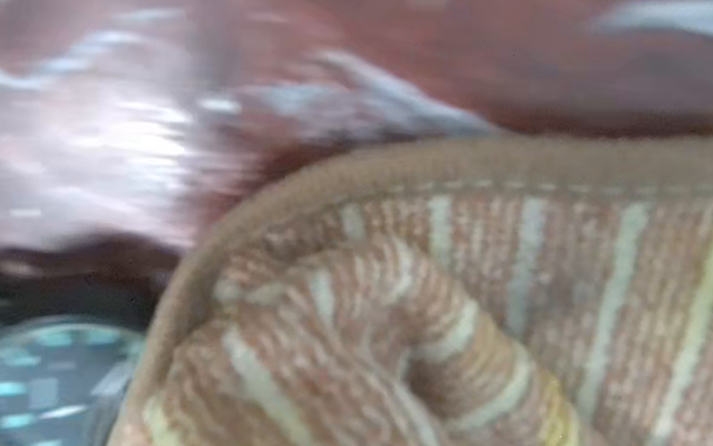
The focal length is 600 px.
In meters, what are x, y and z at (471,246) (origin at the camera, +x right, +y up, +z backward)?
(0.015, -0.003, -0.089)

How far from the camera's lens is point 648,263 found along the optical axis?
0.090 m

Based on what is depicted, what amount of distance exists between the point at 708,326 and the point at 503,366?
28 millimetres

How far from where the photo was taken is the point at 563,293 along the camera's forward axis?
92mm

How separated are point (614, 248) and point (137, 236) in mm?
69

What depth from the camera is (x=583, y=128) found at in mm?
86

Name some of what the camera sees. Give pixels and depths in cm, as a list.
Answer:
- striped cloth (623, 413): 10.0 cm
- dial (52, 404): 9.4 cm

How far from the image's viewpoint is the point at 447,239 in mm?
88

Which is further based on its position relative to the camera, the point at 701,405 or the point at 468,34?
the point at 701,405

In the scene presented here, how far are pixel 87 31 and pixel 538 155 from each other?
63 mm

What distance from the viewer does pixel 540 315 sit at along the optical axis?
0.093 metres

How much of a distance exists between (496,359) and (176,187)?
1.99 inches

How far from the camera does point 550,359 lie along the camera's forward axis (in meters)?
0.096

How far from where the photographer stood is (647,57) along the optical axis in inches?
3.21

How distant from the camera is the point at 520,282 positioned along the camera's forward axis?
9.1 centimetres

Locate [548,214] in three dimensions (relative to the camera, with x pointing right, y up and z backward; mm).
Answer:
(25, 2, -87)
